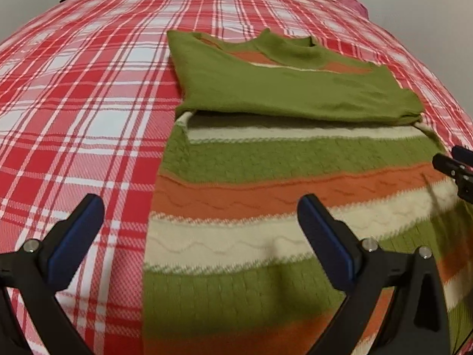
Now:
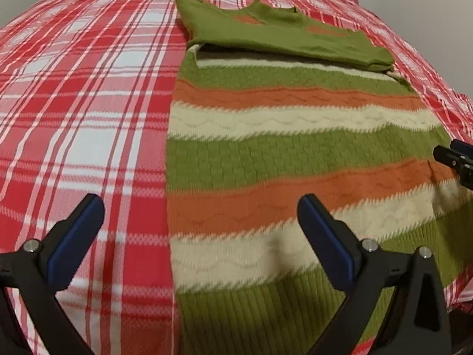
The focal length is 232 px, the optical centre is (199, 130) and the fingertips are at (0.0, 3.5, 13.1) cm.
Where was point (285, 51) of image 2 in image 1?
[303, 115]
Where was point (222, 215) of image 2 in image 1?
out of view
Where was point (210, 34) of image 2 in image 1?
[206, 95]
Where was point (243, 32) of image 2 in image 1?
[248, 87]
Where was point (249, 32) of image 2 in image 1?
[256, 87]
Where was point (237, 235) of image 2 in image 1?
out of view
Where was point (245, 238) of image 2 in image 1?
out of view
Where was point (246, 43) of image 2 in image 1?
[253, 107]
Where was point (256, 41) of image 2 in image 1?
[265, 105]
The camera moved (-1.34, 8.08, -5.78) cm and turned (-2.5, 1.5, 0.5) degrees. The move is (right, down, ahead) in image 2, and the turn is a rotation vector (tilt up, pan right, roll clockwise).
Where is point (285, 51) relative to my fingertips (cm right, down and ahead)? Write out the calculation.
Match in image 1: (303, 115)
Lens distortion: too large to triangulate
Depth by eye ≈ 28.4 cm
Right of the camera ≈ 11.6 cm
Down from the camera ≈ -10.6 cm
From the fingertips = (right, down, depth) − fingertips = (11.6, -10.6, 28.4) − (0.0, 3.5, 13.1) = (11.6, -14.1, 15.3) cm
Would the fingertips close on that exact spot? no
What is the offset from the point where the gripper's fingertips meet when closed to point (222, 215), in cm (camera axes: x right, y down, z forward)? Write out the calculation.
Match in image 1: out of view, so can't triangulate
Depth by eye ≈ 14.7 cm
Right of the camera ≈ 1.6 cm
Down from the camera ≈ 5.7 cm
From the fingertips = (right, down, depth) − fingertips = (1.6, 5.7, 14.7) − (0.0, 3.5, 13.1) = (1.6, 2.2, 1.6) cm
Would the fingertips close on that exact spot? no
